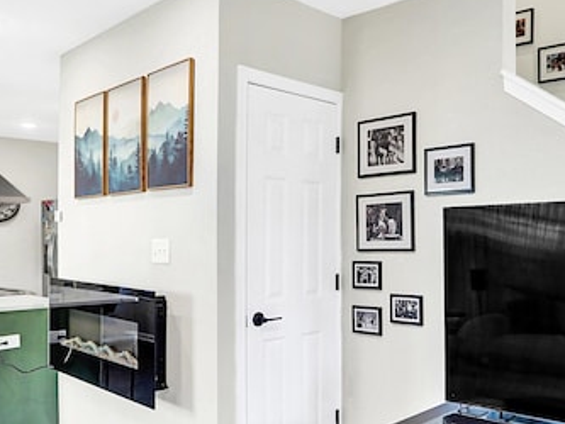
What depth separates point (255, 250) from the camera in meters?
2.99

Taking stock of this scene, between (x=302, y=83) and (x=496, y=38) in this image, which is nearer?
(x=496, y=38)

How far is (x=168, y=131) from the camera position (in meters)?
3.19

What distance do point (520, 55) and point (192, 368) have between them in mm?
2736

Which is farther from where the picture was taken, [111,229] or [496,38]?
[111,229]

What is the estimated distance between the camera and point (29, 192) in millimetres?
8147

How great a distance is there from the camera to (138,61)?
3.51m

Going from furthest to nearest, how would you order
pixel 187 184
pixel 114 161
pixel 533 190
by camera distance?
pixel 114 161 → pixel 187 184 → pixel 533 190

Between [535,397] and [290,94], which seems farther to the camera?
[290,94]

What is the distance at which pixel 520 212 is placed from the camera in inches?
81.9

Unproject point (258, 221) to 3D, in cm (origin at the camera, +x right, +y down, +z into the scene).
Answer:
(-11, 5, 301)

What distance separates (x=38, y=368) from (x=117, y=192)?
1385mm

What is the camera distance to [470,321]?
87.0 inches

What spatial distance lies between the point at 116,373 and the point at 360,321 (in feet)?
4.31

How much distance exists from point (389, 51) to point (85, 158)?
198cm

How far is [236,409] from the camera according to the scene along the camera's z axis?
9.41 feet

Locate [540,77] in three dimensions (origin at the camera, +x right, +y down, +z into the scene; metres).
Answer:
(1.61, -0.85, 3.56)

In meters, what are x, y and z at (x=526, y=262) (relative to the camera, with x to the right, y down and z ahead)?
(0.89, 0.18, 2.05)

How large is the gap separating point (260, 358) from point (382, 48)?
69.1 inches

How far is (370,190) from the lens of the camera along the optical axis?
321 cm

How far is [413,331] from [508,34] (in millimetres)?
1515

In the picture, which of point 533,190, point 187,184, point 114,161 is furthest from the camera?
point 114,161

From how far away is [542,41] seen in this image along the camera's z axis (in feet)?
11.8
